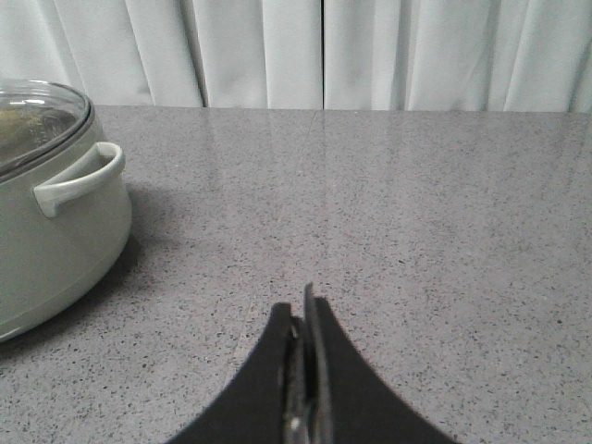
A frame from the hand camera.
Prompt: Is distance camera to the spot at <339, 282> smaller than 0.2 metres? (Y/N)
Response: N

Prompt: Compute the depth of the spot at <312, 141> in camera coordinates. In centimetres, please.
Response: roughly 62.5 centimetres

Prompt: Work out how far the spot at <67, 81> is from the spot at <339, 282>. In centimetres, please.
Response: roughly 62.2 centimetres

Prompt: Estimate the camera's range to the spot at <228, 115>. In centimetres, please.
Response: roughly 71.7 centimetres

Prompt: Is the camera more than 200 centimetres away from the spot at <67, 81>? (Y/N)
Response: N

